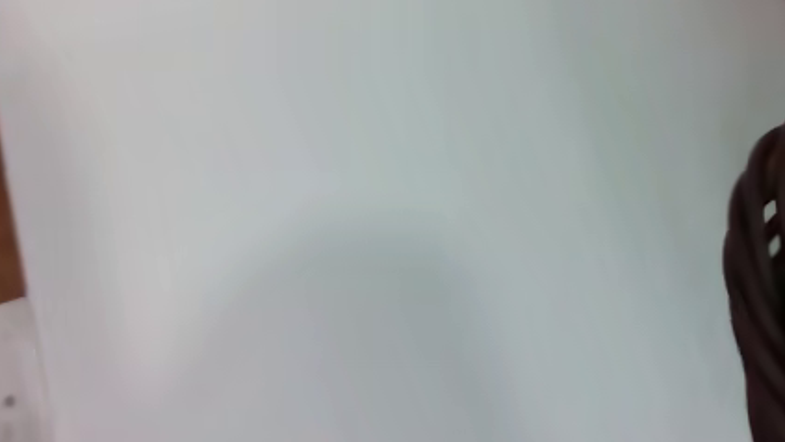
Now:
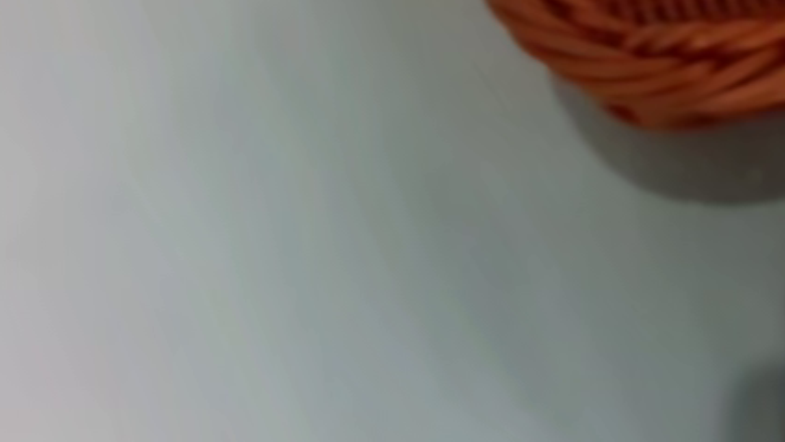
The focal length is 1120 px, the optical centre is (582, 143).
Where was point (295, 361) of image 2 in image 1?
[483, 115]
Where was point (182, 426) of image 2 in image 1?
[386, 151]
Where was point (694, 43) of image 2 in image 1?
out of view
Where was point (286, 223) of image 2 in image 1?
[491, 1]
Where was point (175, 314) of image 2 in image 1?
[391, 62]
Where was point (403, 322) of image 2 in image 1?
[578, 97]
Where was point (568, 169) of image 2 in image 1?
out of view
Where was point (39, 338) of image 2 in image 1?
[284, 64]
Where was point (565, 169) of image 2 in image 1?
out of view
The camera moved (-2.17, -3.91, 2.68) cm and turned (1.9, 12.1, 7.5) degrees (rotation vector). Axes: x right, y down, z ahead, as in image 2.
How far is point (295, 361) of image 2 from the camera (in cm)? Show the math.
Match in image 1: (483, 115)
Lens distortion: small
With the camera's turn undone = (483, 115) rotated by (-1.9, -12.1, -7.5) degrees = (237, 181)
Parallax in y = 181 - 361 = -180 px
Pixels from centre = 181 - 143 = 38 px
Depth = (focal length * move down - pixels from centre * move ahead) / parallax = (1120 * (-3.91) - 38 * 2.68) / (-180) = (-4379.2 - 101.84) / (-180) = -4481.04 / (-180) = 24.9 cm
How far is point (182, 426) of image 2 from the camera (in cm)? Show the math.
Match in image 1: (386, 151)
Lens distortion: small
With the camera's turn undone = (386, 151) rotated by (-1.9, -12.1, -7.5) degrees = (135, 233)
Parallax in y = 233 - 426 = -193 px
Pixels from centre = 233 - 143 = 90 px
Depth = (focal length * move down - pixels from centre * move ahead) / parallax = (1120 * (-3.91) - 90 * 2.68) / (-193) = (-4379.2 - 241.2) / (-193) = -4620.4 / (-193) = 23.9 cm
